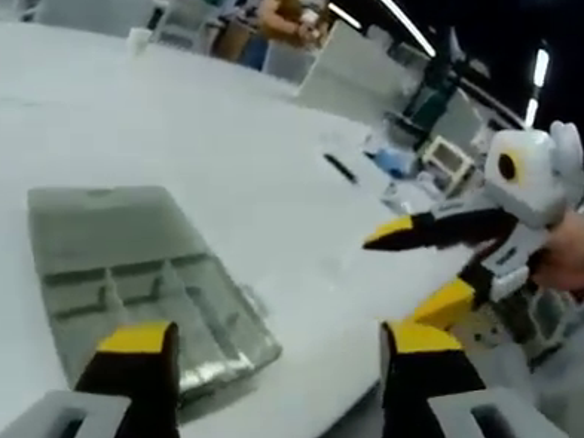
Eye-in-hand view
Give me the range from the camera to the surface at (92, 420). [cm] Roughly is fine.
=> I'd say 5cm.
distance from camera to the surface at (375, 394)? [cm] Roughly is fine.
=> About 31cm.
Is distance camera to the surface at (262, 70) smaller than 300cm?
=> yep
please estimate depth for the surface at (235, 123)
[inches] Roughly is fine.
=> It's roughly 27in from the lens.
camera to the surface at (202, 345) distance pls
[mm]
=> Roughly 216mm from the viewpoint.
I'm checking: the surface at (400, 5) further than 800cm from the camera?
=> nope
